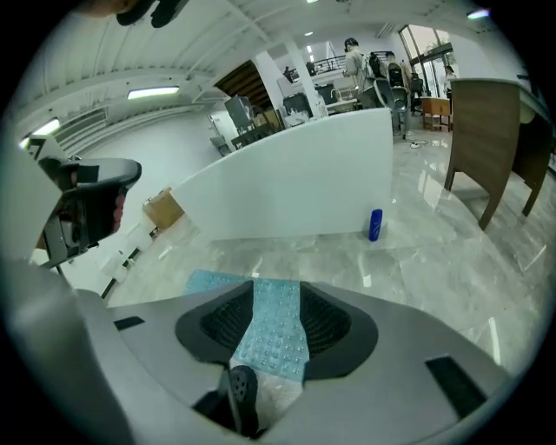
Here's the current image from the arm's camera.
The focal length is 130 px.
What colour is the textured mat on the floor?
The mat is light blue.

How far from the camera would you say the mat near [276, 326] is? In millimeters, please.
The z-distance from the camera to the mat near [276, 326] is 437 mm.

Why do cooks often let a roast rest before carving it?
Resting helps the meat hold on to its juices when it is cut.

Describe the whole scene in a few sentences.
A grey and black gripper fills the bottom of a round fisheye view, with a light blue textured mat and a black shoe with holes in it just beyond. A blue cylindrical object stands on the glossy floor beside a long white panel, and a brown wooden piece of furniture is on the right. Behind the panel is a cluttered workspace with chairs and desks under a white ceiling with bright lights.

The mat near [276, 326] and the point near [294, 187]: distance? In millimeters, please.
A straight line from the mat near [276, 326] to the point near [294, 187] would be 595 mm long.

how far away is the point near [294, 187] from the camera in this shot
In millimeters, please.
Looking through the camera, the point near [294, 187] is about 580 mm away.

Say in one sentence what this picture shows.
It is a wide-angle view from a gripper held over a pale, shiny floor in a bright indoor workspace, with a long white panel, a blue cylindrical object and office furniture in view.

